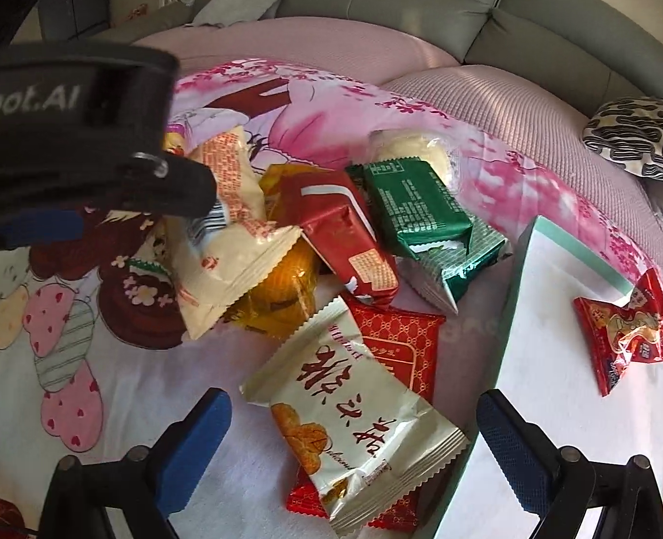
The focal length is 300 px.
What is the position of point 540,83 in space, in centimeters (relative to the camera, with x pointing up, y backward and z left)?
(55.3, -56.2, -56.6)

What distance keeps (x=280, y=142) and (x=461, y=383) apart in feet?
0.762

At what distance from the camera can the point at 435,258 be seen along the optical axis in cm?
15.5

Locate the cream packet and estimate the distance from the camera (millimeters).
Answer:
(356, 417), 107 millimeters

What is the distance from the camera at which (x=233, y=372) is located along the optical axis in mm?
141

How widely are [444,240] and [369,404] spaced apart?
0.285 feet

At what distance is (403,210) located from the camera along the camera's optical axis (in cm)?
14.1

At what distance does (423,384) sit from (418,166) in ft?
0.409

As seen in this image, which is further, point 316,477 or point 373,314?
point 373,314

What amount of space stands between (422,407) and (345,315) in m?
0.056

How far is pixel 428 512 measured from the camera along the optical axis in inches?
3.77

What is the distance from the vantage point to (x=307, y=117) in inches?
10.65

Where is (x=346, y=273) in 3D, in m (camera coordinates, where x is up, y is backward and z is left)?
(-0.002, -0.143, -0.007)

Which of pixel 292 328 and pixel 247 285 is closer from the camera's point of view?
pixel 247 285

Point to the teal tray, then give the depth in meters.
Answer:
[520, 271], 0.148 meters

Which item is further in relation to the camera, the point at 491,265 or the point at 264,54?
the point at 264,54

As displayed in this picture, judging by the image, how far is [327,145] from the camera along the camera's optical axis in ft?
0.811

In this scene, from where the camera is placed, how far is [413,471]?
0.095 metres

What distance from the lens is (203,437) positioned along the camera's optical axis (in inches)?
3.07
